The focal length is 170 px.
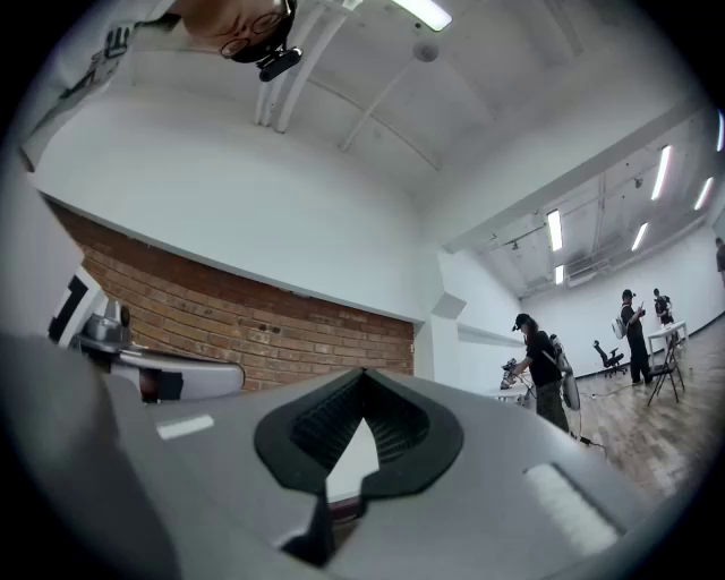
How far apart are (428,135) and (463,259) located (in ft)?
5.552

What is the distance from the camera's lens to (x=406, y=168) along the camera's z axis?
1689mm

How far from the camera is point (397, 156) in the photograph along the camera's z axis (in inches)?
61.94

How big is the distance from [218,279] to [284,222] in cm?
47.0

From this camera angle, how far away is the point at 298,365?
0.806 meters

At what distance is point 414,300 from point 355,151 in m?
1.639

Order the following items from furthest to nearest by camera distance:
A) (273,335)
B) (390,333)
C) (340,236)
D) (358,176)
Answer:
(358,176) → (390,333) → (340,236) → (273,335)

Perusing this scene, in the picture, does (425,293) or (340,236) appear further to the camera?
(425,293)

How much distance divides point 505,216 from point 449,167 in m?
0.942

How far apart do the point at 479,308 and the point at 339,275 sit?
2.036 metres

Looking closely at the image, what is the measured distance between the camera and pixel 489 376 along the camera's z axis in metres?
2.070

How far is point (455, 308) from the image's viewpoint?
4.560 ft

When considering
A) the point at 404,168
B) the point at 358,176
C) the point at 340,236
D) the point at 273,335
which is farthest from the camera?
the point at 404,168

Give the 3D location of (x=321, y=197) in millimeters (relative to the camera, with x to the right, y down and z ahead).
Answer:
(-310, -629, 1103)

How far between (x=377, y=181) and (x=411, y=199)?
542 mm

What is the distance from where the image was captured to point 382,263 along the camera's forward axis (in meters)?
1.229

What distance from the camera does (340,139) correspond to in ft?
4.654

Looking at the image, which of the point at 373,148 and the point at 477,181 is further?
the point at 373,148

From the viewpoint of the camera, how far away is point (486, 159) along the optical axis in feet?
3.851

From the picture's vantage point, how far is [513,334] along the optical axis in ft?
9.486

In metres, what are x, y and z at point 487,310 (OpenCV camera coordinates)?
(1.817, 0.356, 2.212)

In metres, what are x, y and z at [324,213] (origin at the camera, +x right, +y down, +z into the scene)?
(-0.271, -0.491, 1.073)

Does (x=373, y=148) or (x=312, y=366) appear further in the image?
(x=373, y=148)
